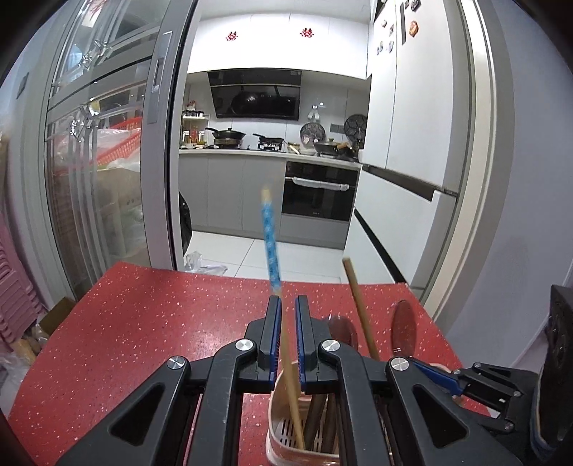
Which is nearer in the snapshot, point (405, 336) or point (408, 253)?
point (405, 336)

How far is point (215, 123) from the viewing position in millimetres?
2004

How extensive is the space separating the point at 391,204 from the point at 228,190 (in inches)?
56.91

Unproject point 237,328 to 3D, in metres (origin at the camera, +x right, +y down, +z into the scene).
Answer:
(-0.084, 0.137, 0.339)

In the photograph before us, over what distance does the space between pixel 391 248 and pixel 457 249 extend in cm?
35.3

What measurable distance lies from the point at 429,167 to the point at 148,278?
74.7cm

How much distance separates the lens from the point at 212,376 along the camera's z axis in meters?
0.060

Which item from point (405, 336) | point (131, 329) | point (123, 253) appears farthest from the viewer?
point (123, 253)

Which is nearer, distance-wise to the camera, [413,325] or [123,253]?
[413,325]

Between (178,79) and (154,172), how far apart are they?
20.6 cm

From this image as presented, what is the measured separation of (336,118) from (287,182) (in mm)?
914

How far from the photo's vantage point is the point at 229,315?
36.5 centimetres

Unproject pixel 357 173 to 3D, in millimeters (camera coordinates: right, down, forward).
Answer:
(563, -588, 1685)

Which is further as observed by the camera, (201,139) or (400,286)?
(201,139)

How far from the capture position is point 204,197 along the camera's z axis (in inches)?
73.60

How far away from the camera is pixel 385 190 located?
806 mm

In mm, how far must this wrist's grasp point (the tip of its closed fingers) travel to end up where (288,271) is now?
1453

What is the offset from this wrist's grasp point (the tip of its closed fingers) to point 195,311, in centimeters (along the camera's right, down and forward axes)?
(-16.8, 8.5, 23.0)

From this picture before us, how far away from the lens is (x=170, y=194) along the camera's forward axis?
422mm

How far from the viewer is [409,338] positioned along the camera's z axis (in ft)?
1.108

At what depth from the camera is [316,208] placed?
1826mm

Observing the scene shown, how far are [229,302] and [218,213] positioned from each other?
65.37 inches

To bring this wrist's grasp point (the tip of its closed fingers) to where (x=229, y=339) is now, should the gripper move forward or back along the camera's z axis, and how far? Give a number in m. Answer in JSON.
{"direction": "forward", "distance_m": 0.185}

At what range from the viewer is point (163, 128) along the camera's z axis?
0.339 m

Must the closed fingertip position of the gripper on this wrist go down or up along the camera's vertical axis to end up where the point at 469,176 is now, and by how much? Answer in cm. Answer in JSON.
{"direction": "up", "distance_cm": 17.2}

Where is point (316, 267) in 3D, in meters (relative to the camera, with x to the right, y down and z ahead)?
(0.205, 0.172, 1.659)

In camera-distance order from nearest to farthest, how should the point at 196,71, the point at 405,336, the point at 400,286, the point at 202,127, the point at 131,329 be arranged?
the point at 131,329
the point at 405,336
the point at 400,286
the point at 196,71
the point at 202,127
